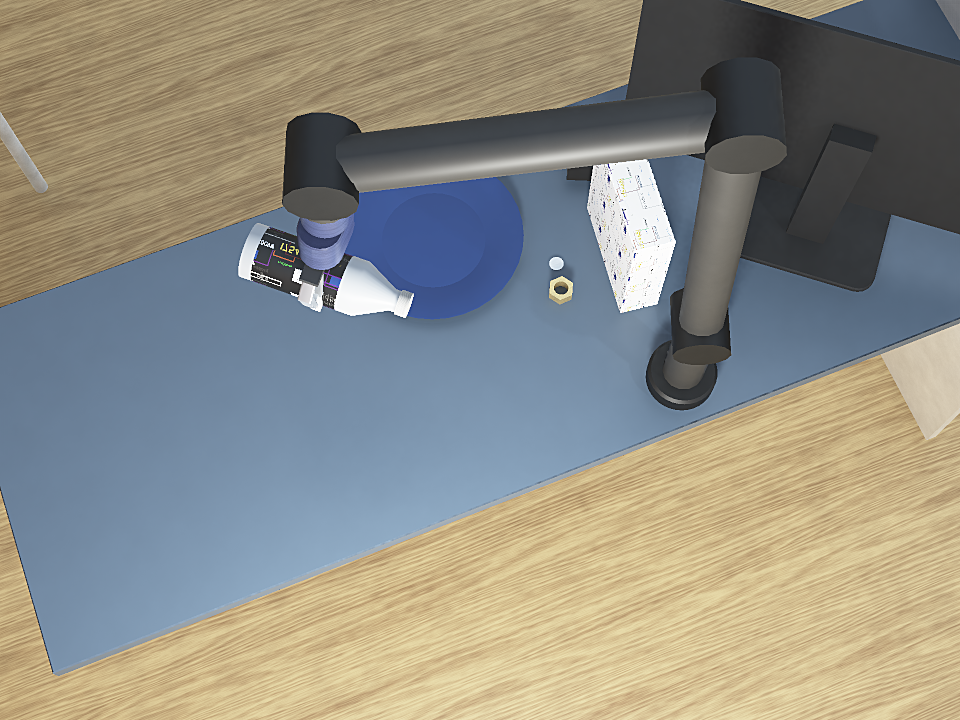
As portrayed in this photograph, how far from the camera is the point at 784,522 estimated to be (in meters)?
2.698

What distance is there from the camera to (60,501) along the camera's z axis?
1864 mm

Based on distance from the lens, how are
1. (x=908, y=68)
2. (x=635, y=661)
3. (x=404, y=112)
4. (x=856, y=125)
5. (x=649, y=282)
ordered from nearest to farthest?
1. (x=908, y=68)
2. (x=856, y=125)
3. (x=649, y=282)
4. (x=635, y=661)
5. (x=404, y=112)

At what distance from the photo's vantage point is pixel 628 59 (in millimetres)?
3061

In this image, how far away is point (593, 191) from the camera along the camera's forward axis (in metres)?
1.932

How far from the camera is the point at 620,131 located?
124.3cm

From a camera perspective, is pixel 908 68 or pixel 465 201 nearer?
pixel 908 68

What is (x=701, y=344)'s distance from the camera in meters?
1.684

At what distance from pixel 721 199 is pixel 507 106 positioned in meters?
1.730

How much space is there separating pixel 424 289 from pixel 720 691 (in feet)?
3.584

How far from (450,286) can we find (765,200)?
475 millimetres

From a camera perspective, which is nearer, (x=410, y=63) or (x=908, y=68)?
(x=908, y=68)

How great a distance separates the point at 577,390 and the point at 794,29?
0.578 metres

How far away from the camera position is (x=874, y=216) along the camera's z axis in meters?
1.992

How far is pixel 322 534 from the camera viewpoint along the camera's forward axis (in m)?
1.846

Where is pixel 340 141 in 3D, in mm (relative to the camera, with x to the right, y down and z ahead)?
(-132, -206, 1303)

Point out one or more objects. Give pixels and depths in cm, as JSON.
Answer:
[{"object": "nut", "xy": [563, 283], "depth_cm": 195.7}, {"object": "box", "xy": [631, 231], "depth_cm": 176.6}]

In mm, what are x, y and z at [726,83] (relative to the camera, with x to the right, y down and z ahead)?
(219, -246, 1225)
